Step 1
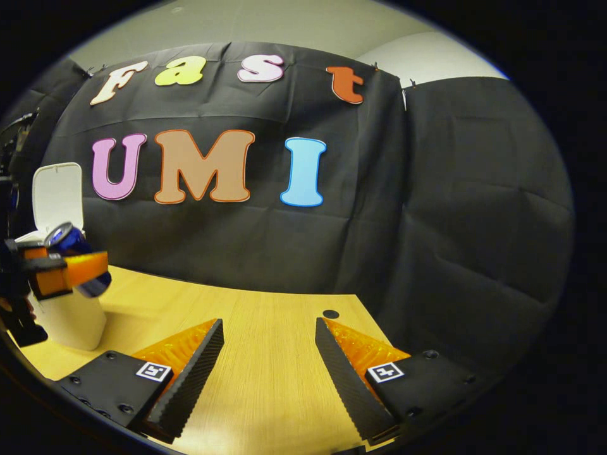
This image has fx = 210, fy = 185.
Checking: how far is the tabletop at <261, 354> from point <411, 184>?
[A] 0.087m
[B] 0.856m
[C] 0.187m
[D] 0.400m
[B]
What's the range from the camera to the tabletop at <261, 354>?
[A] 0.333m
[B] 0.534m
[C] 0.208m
[A]
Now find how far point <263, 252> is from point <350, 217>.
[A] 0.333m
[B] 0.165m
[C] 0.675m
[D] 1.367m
[A]
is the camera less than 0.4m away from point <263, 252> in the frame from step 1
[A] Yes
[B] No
[B]
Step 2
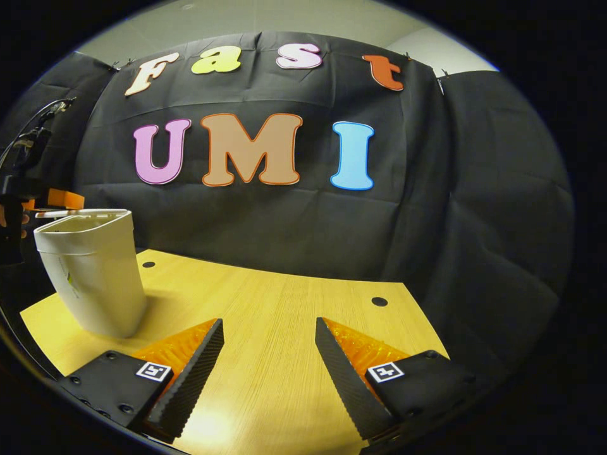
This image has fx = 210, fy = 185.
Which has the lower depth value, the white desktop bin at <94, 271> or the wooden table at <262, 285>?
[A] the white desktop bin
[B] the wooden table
[A]
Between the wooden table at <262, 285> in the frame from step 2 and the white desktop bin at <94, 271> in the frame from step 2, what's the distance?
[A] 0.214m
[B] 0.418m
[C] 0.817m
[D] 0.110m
[B]
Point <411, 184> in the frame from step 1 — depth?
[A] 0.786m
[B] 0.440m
[A]
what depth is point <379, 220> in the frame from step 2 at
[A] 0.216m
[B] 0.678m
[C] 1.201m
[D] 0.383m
[B]
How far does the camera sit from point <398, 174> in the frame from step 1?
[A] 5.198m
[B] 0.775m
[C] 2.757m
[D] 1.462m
[B]
